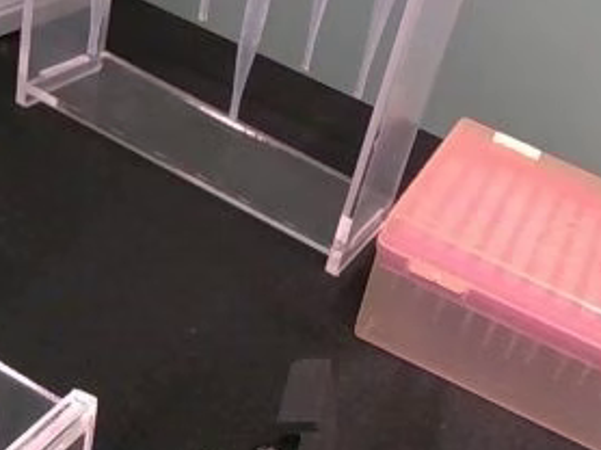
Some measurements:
is the surface at (463, 316) further away than 10 cm from cam yes
is the surface at (20, 256) further away than 20 cm from cam yes
is the surface at (9, 102) further away than 60 cm from cam no
is the surface at (282, 48) further away than 130 cm from cam no
is the surface at (217, 3) further away than 100 cm from cam no
is the surface at (545, 373) further away than 20 cm from cam yes
Estimate the distance from the camera to the surface at (245, 249). Measure in cm. Number only. 32.8
The surface at (545, 373) to the surface at (217, 3), how far? Measure in cm. Number only. 60.4
